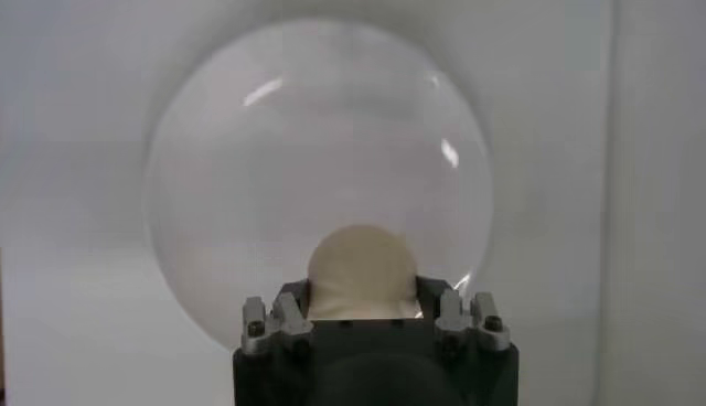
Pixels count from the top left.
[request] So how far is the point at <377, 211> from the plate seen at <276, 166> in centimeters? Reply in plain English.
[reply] Going straight from the point at <377, 211> to the plate seen at <276, 166> covers 10.7 cm.
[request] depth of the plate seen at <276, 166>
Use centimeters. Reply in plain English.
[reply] The estimated depth of the plate seen at <276, 166> from the camera is 33.7 cm.
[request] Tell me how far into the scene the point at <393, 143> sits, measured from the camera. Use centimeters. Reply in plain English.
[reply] By my estimate, the point at <393, 143> is 35.6 cm from the camera.
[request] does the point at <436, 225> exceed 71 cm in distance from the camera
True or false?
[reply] false
